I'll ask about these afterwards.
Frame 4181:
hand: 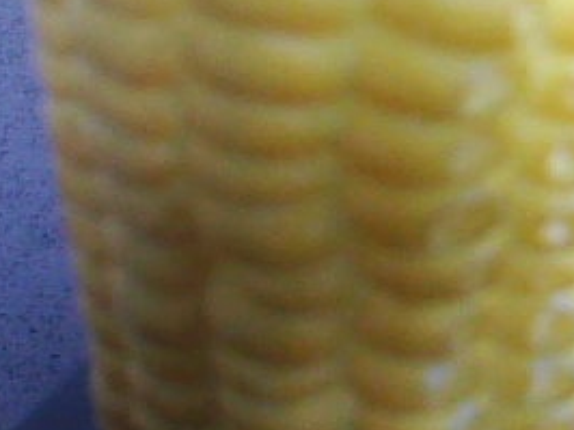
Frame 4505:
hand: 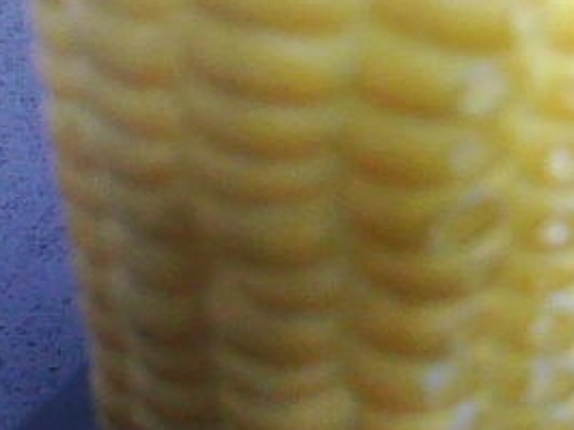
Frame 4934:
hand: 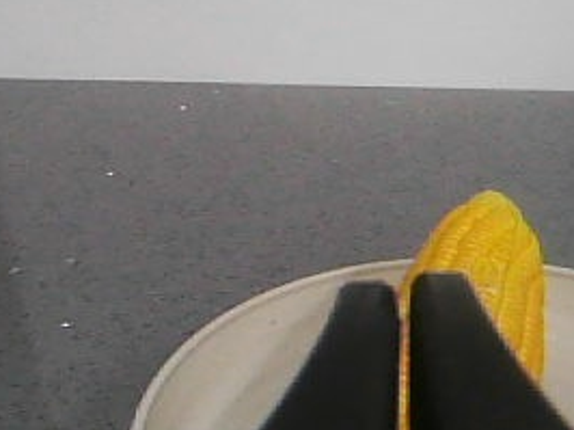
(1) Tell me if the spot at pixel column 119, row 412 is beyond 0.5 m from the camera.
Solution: no
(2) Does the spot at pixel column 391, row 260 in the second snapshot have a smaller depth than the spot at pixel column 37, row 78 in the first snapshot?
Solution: yes
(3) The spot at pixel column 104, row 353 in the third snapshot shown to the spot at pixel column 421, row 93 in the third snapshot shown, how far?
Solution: about 0.314 m
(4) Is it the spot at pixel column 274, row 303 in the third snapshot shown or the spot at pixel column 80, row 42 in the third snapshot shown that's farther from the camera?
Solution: the spot at pixel column 80, row 42 in the third snapshot shown
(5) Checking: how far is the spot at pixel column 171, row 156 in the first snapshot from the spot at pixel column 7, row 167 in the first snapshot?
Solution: about 0.413 m
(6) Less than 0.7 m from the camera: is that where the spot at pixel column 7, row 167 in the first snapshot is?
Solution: yes
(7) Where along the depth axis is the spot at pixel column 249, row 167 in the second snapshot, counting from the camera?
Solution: about 0.064 m
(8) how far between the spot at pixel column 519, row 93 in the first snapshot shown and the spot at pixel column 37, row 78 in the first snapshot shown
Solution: about 0.450 m
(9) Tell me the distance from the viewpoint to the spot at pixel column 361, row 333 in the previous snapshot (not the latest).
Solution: about 0.069 m
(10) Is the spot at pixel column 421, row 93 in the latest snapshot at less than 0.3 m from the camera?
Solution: no
